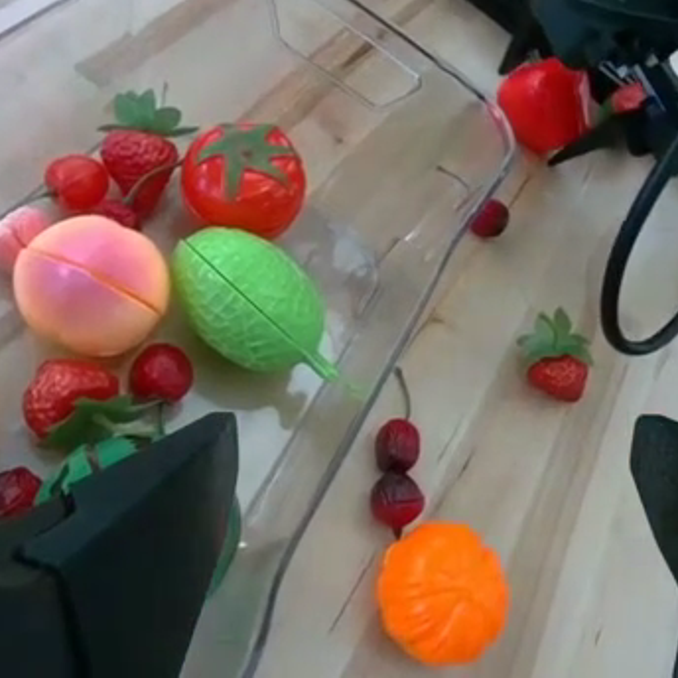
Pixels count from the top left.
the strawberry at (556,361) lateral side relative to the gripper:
right
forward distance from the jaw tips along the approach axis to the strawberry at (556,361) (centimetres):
20.1
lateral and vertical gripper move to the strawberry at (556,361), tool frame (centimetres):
right: 7.8, down: 7.0
